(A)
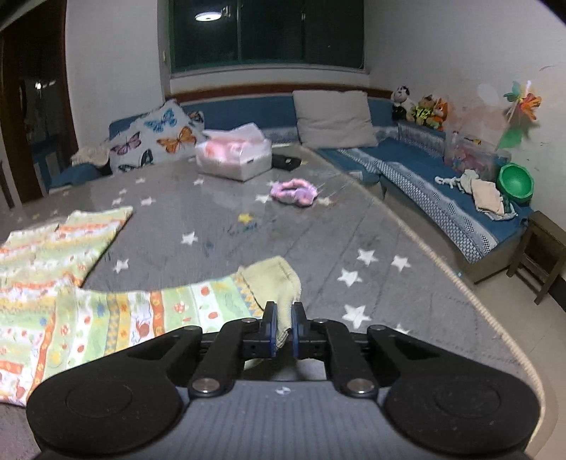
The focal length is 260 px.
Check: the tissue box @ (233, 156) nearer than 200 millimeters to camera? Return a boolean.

False

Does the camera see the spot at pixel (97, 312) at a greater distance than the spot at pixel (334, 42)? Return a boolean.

False

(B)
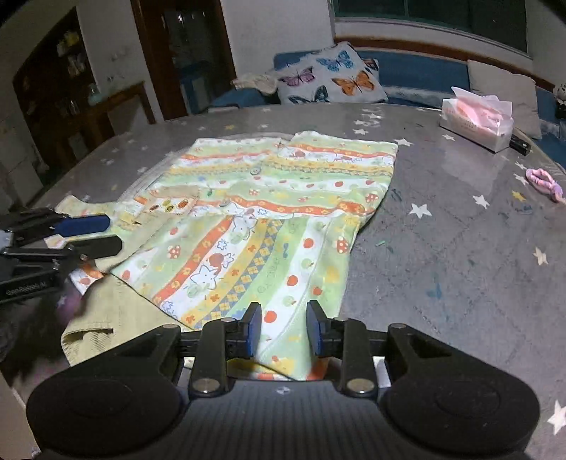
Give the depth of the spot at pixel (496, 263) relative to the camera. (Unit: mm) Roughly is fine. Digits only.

173

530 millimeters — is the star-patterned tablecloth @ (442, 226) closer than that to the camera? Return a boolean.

True

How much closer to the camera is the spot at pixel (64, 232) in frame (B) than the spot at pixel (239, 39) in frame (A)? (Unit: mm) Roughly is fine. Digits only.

1798

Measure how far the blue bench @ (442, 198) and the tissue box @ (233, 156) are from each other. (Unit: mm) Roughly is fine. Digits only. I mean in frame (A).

1080

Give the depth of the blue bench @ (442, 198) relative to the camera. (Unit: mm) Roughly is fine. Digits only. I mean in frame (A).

1081

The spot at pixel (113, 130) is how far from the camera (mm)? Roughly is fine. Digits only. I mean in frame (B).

2386

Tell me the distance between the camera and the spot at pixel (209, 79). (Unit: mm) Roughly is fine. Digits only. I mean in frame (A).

1968

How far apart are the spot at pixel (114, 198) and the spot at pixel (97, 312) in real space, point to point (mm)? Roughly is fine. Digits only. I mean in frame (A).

304

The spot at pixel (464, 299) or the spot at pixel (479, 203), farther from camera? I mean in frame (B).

spot at pixel (479, 203)

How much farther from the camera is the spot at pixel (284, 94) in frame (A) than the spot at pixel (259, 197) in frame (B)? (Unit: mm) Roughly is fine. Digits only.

1440

